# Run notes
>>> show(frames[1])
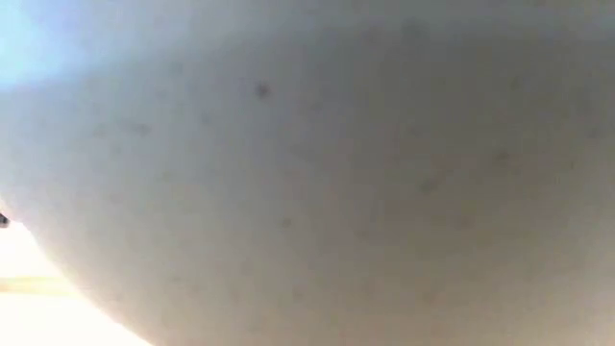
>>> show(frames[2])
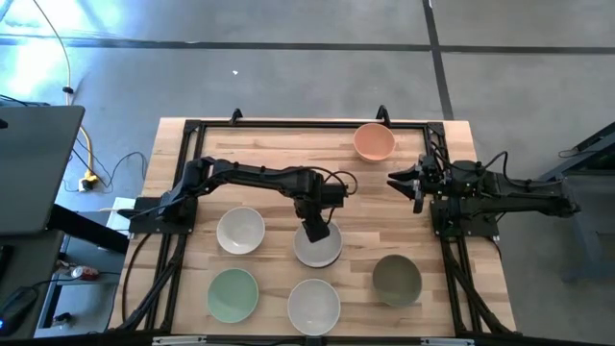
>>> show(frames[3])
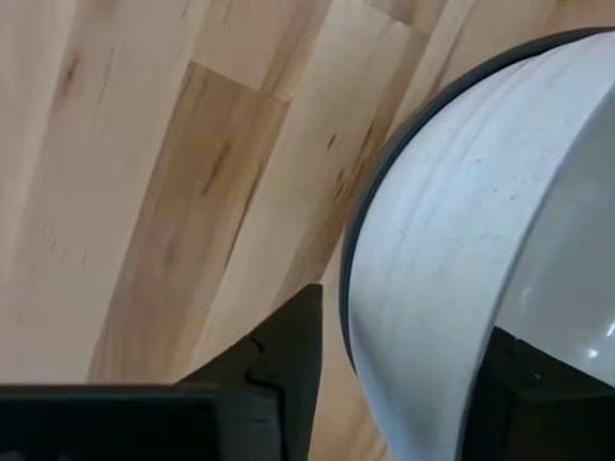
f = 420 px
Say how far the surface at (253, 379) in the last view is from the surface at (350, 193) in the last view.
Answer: roughly 14.0cm
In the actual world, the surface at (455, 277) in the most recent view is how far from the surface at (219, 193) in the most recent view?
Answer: Best guess: 13.6cm.
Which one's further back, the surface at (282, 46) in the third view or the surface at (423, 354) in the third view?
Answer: The farther one is the surface at (282, 46) in the third view.
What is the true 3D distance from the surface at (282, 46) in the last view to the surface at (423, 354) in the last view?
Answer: About 14.2cm.
